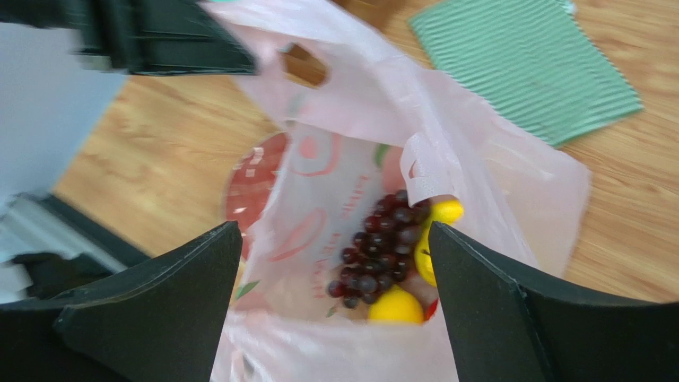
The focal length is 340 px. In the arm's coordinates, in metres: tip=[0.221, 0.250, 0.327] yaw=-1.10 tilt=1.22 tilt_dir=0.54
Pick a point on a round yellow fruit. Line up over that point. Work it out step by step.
Round yellow fruit: at (397, 306)
Spot straight below the gripper: (384, 277)
Error right in the picture ≈ 0.011 m
Error up in the picture ≈ -0.030 m
Picture right, in the arm's axes = (cos(yaw), sin(yaw)) = (cos(-1.10), sin(-1.10)) = (0.454, -0.891)
Picture up, in the arm's axes = (-sin(yaw), cos(yaw)) = (0.891, 0.454)
Move = error right · picture right + error up · picture up = 0.011 · (0.454, -0.891) + (-0.030) · (0.891, 0.454) = (-0.022, -0.023) m
Goal = tip + move = (0.221, 0.250) + (-0.022, -0.023) = (0.199, 0.227) m
Length of the move = √((-0.022)² + (-0.023)²) = 0.032 m
Already lined up (within 0.02 m)? 0.032 ≥ 0.02, so no
